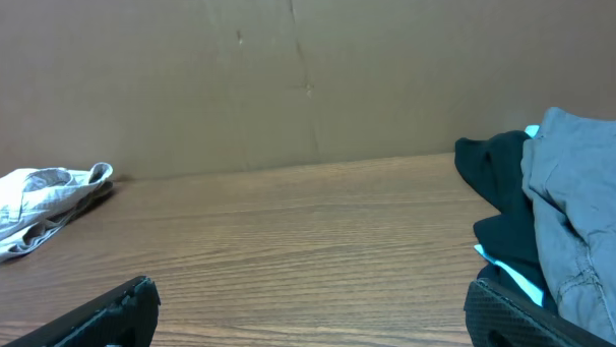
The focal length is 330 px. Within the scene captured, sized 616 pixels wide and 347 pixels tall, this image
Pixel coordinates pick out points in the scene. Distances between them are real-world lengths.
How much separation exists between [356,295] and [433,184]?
249mm

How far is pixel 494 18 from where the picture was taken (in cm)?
51.4

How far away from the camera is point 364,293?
0.334m

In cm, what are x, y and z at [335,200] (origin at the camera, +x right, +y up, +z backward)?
(4.3, -4.3, -51.0)

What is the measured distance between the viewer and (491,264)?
331 millimetres

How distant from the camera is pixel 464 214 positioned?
0.425 meters

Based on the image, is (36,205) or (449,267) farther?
(36,205)

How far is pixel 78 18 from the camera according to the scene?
1.944 feet

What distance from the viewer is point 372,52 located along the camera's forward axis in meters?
0.559

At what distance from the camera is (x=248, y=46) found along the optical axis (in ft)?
1.901

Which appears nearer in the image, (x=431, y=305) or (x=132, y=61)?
(x=431, y=305)

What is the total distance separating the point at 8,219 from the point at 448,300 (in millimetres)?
637

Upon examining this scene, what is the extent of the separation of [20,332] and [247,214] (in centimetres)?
29.3

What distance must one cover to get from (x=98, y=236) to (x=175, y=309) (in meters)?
0.270

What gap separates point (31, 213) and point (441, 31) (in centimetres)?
73.0

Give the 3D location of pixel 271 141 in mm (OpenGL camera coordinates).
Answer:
(-71, 62, -657)

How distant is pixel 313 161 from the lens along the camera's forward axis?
0.664 metres

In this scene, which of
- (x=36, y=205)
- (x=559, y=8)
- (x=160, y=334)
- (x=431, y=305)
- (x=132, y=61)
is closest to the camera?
(x=431, y=305)

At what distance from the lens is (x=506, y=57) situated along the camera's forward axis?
21.11 inches

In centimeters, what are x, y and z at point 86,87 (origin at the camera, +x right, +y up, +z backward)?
(-43.8, 17.1, -65.2)

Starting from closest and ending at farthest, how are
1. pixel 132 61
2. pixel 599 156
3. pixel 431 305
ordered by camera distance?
pixel 431 305 < pixel 599 156 < pixel 132 61

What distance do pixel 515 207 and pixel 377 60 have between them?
1.049 feet

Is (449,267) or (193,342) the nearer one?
(193,342)
